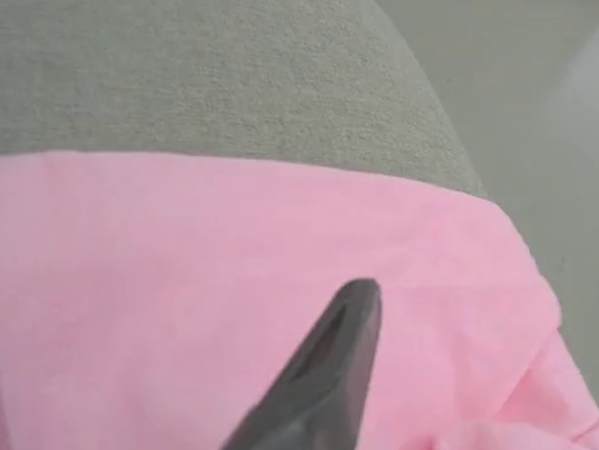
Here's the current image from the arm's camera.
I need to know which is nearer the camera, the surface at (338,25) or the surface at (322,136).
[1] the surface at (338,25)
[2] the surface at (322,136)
2
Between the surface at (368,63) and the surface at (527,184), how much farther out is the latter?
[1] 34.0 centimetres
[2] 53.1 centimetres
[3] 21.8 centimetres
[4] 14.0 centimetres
2
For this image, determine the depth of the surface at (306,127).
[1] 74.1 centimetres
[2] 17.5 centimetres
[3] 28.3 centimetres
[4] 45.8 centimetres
3
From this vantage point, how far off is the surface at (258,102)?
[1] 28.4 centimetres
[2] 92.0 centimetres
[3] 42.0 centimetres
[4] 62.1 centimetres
1
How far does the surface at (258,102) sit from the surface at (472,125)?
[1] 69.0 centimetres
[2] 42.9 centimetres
1
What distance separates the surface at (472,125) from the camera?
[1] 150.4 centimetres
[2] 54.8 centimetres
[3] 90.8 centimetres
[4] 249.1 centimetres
3
